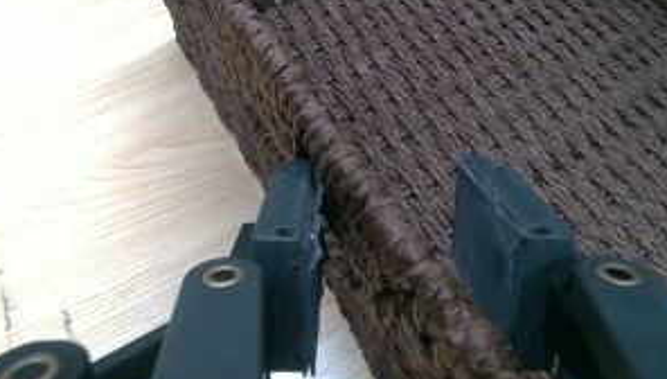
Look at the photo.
Query: At what distance from the camera does the point at 508,37 appear?
Result: That's 259 millimeters.
Query: How far does the camera sit from the point at 86,179?
Result: Its depth is about 230 millimeters.
Query: From the camera, how far is the point at 623,188?
Result: Depth: 207 millimeters.
Query: Need depth of the point at 230,163 from the camera.
Result: About 232 millimeters.
Query: Range to the point at 539,66?
Result: I'd say 248 millimeters.
